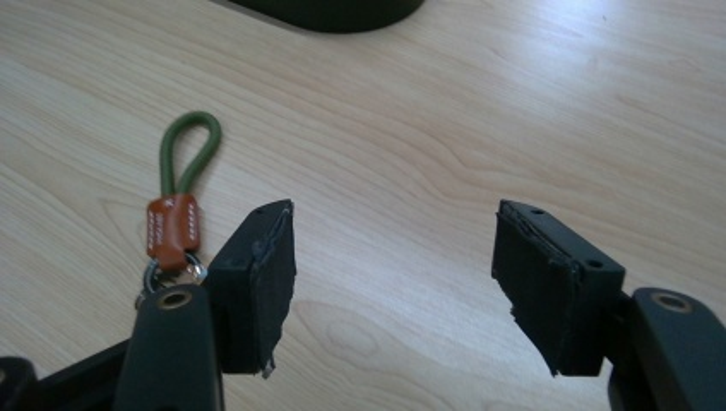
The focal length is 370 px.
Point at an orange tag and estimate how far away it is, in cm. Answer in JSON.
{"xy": [172, 209], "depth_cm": 19.6}
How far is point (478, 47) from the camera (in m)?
0.28
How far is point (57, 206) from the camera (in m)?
0.21
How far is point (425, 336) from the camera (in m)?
0.18
